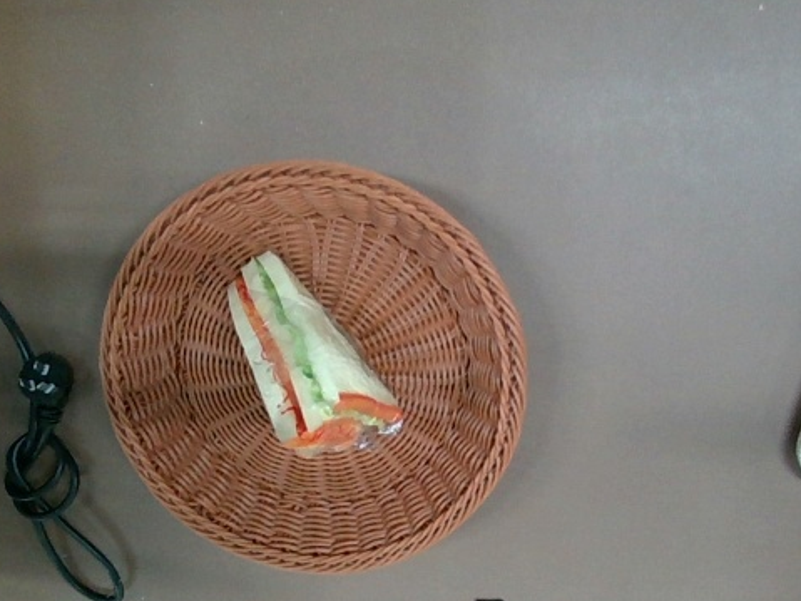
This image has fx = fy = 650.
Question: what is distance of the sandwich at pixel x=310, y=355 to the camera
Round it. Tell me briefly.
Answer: Maybe 42 cm.

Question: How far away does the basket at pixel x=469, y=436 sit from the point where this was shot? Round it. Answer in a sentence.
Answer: I'd say 46 cm.

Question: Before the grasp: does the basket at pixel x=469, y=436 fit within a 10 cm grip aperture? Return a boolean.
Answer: false

